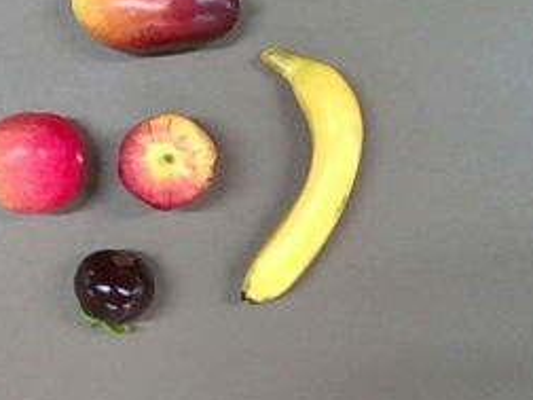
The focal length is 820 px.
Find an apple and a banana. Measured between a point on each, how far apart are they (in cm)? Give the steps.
Apple: at (170, 164), depth ≈ 58.2 cm
Banana: at (318, 174), depth ≈ 60.2 cm
Difference in the image plane ≈ 10.9 cm
Depth difference = 60.2 - 58.2 = 2.0 cm
Total distance = √(difference in the image plane² + depth difference²) = √(10.9² + 2.0²) = 11.1 cm
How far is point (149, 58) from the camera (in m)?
0.633
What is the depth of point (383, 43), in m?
0.617
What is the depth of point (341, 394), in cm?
66.4
